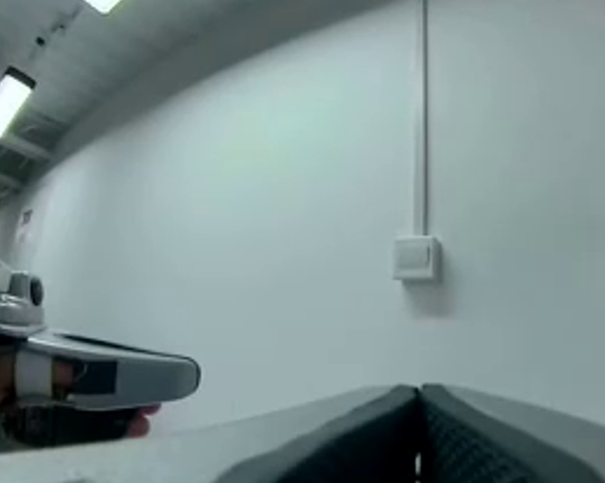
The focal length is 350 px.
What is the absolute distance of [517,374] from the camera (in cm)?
53.7

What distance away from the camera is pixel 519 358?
54.1 cm

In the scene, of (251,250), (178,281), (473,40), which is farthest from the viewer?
(178,281)

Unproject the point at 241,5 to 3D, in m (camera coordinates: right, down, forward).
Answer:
(-0.354, -1.111, 1.552)

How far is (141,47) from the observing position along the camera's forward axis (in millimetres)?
1927

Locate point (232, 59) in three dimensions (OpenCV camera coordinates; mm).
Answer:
(-330, -756, 1439)

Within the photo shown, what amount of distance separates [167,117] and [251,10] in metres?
0.627

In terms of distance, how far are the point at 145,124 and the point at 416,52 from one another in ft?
4.727

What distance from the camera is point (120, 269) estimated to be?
60.29 inches

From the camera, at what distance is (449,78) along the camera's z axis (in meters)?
0.769

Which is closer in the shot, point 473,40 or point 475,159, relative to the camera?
point 475,159

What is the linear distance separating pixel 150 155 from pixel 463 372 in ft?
5.140

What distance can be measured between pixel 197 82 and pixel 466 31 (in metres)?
1.213

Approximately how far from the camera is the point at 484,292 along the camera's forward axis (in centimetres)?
60.8

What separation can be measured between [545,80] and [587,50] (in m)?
0.137

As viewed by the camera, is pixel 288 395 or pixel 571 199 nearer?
pixel 571 199

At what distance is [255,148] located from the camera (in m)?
1.149

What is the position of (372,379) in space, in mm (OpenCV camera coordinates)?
(136, 293, 718)

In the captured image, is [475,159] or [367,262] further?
[367,262]

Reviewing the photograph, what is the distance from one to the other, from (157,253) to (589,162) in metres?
1.389

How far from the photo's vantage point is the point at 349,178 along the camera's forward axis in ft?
2.888

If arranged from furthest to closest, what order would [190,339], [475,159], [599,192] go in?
1. [190,339]
2. [475,159]
3. [599,192]

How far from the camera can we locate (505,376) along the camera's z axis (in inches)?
21.63
